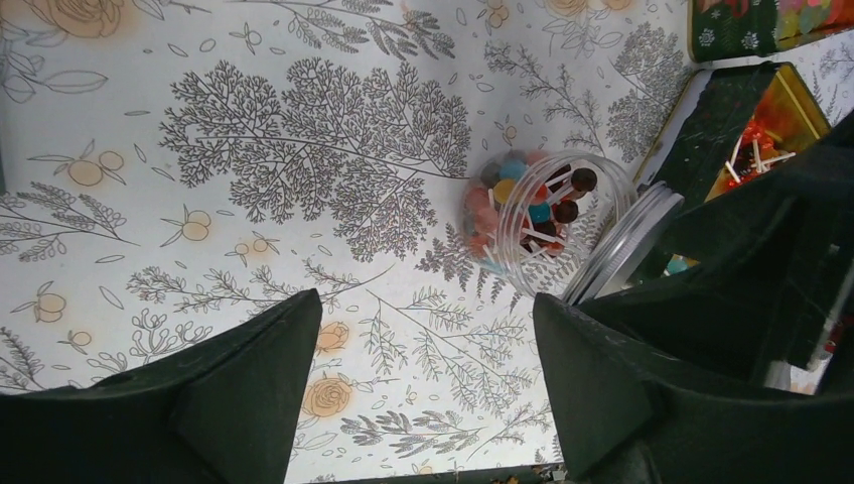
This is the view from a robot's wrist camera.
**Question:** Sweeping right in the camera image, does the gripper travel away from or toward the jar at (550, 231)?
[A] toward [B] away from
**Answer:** [A] toward

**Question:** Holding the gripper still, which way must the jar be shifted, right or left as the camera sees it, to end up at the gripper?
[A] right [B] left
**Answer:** [B] left

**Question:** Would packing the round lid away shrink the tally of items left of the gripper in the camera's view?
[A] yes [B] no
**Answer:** [B] no

